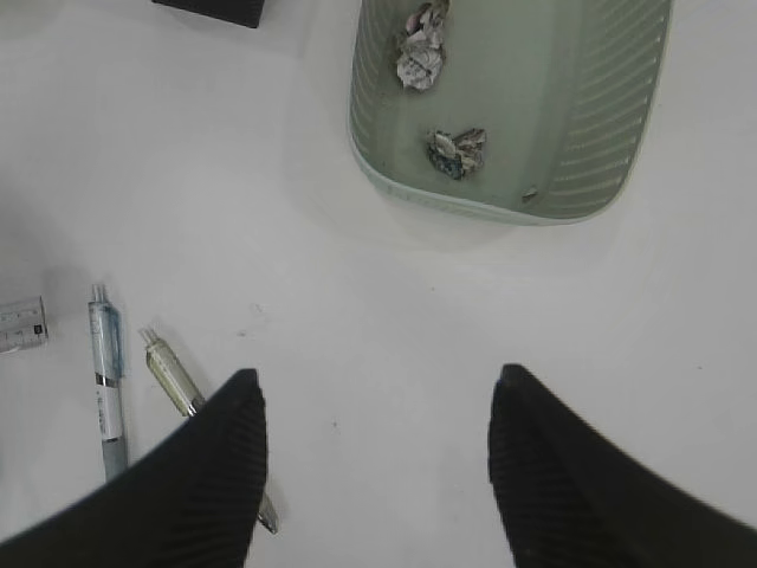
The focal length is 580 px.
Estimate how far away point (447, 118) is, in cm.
38.5
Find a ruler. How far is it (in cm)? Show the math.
Pixel: (21, 326)
Endpoints: (17, 302), (25, 348)
Apparent size = sqrt((25 - 17)^2 + (348 - 302)^2) = 47 px
Real size: about 2.9 cm
Distance from the camera = focal length * real size / apparent size = 580 * 2.9 / 47 = 35.8 cm
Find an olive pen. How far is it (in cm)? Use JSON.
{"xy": [179, 379], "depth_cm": 35.9}
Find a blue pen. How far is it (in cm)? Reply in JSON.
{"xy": [108, 379], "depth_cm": 35.6}
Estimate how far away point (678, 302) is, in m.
0.39
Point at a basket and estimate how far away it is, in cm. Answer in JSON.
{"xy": [615, 131], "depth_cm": 32.6}
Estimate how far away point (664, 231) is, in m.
0.39
